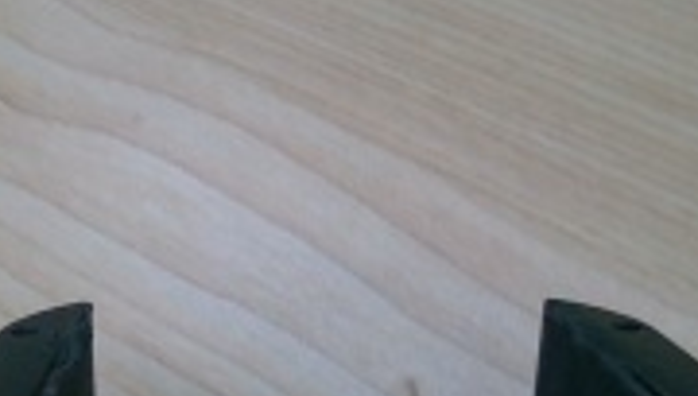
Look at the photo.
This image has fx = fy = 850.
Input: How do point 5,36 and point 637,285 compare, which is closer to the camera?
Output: point 637,285
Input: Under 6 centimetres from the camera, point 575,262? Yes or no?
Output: no
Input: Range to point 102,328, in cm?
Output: about 13.5 centimetres
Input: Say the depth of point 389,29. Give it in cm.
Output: about 17.9 centimetres
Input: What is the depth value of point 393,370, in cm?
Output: about 13.1 centimetres
